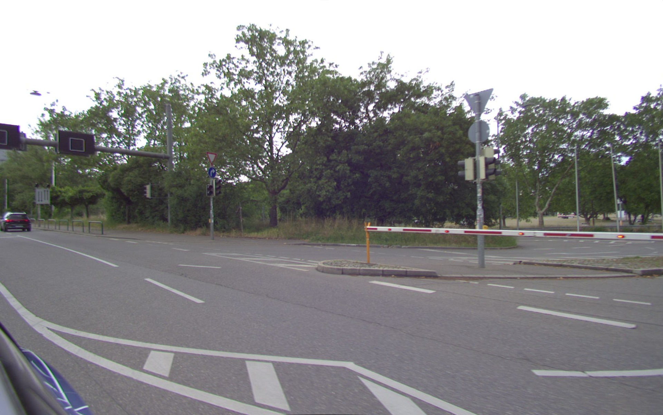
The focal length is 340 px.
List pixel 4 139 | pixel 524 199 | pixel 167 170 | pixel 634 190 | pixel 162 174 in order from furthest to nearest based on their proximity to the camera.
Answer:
1. pixel 524 199
2. pixel 634 190
3. pixel 167 170
4. pixel 162 174
5. pixel 4 139

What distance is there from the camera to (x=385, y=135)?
67.1 feet

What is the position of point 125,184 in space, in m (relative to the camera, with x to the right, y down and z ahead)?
(-15.06, -1.58, 25.88)

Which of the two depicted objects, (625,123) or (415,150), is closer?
(415,150)

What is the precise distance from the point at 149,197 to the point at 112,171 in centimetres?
780

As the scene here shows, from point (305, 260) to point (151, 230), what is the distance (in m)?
19.0

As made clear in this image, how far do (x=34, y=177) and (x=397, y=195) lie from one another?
63272 millimetres

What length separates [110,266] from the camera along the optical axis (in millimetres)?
10204

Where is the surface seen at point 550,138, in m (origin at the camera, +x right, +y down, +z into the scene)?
(22.33, -6.56, 34.27)

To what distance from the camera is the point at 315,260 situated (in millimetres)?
11212

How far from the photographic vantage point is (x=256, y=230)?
892 inches

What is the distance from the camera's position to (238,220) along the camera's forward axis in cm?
2074

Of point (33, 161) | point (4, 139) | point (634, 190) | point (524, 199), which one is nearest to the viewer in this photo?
point (4, 139)

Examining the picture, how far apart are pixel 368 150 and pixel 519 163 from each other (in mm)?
24972

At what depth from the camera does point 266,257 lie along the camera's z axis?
1229 centimetres

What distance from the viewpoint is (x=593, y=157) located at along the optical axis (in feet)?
109

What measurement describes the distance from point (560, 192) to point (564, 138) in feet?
22.5

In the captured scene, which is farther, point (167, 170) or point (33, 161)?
point (33, 161)

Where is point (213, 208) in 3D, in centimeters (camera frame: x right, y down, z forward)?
(-711, 13, 2165)

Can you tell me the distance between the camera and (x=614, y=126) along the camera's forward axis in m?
32.7

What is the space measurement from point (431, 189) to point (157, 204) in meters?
19.8

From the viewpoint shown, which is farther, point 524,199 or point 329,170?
point 524,199

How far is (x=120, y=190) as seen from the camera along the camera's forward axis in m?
29.1
